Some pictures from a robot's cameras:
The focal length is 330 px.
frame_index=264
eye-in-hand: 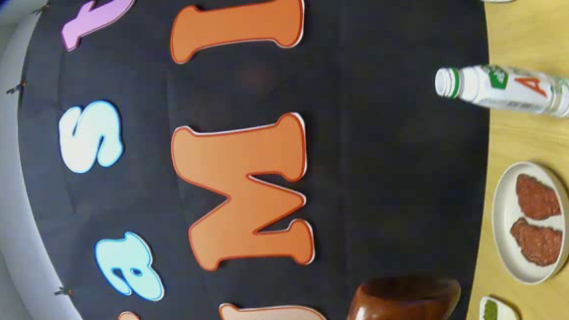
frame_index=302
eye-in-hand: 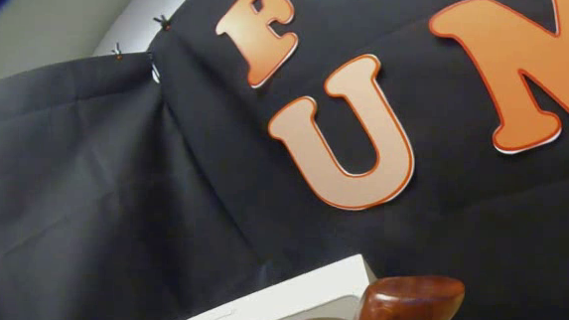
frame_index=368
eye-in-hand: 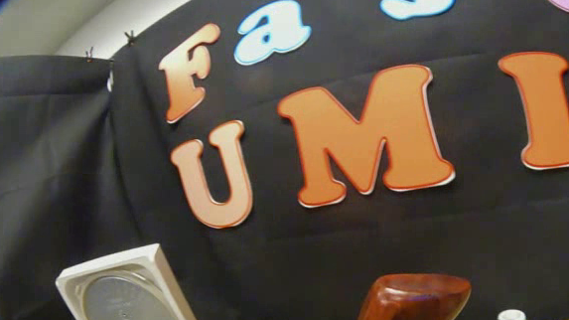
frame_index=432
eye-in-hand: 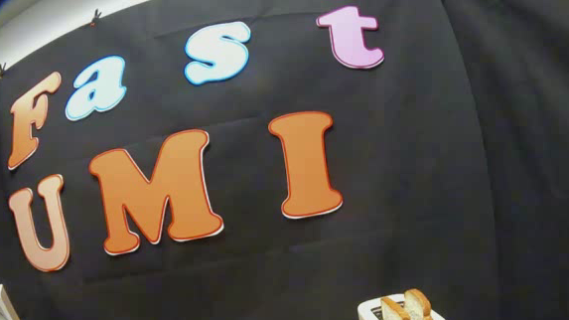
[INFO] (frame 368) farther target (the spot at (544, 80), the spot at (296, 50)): The spot at (296, 50)
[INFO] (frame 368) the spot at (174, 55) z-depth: 996 mm
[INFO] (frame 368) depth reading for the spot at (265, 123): 795 mm
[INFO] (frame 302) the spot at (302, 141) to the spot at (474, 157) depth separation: 231 mm
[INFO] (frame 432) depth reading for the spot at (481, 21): 825 mm
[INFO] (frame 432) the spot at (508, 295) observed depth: 687 mm
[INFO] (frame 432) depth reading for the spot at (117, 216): 775 mm
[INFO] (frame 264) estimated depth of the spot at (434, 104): 597 mm
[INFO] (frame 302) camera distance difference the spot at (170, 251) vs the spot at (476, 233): 379 mm
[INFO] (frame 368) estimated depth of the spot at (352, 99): 696 mm
